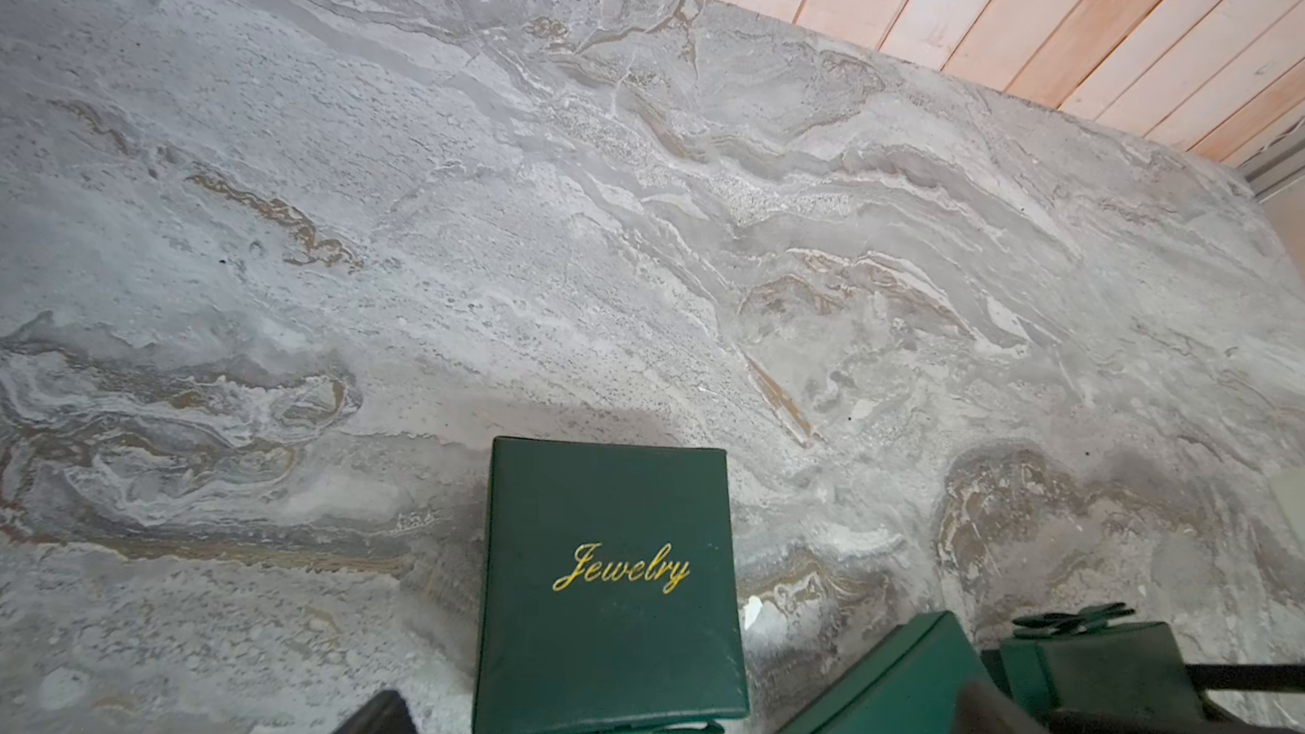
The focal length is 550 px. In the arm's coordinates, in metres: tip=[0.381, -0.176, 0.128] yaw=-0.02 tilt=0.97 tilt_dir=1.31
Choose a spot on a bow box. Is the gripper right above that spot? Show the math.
Bow box: pixel (611, 657)
Where the gripper would land: (598, 700)
Gap right in the picture ≈ 0.003 m
Gap up in the picture ≈ 0.011 m
Picture right, in the arm's axes = (cos(yaw), sin(yaw)) = (cos(-0.02), sin(-0.02)) = (1.000, -0.020)
Picture up, in the arm's axes = (-sin(yaw), cos(yaw)) = (0.020, 1.000)
Move = gap right * picture right + gap up * picture up = 0.003 * (1.000, -0.020) + 0.011 * (0.020, 1.000) = (0.003, 0.011) m
Target = tip + move = (0.381, -0.176) + (0.003, 0.011) = (0.384, -0.165) m
Length of the move = sqrt(0.003^2 + 0.011^2) = 0.011 m
Lined up (within 0.02 m)? 0.011 < 0.02, so yes
